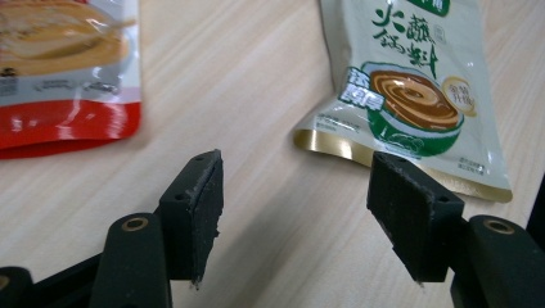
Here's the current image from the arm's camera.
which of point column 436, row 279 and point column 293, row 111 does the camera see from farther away Point column 293, row 111, by depth.
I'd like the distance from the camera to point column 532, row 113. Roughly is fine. Roughly 182 mm from the viewpoint.
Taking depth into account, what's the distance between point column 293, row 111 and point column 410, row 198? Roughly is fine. Around 97 mm.
